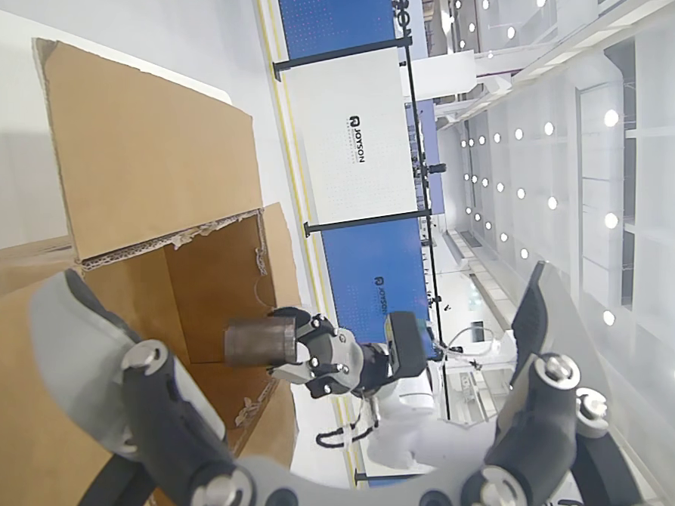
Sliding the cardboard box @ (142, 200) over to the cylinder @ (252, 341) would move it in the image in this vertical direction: down.
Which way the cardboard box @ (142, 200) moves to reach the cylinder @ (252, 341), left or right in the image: right.
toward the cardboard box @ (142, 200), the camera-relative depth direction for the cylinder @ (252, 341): closer
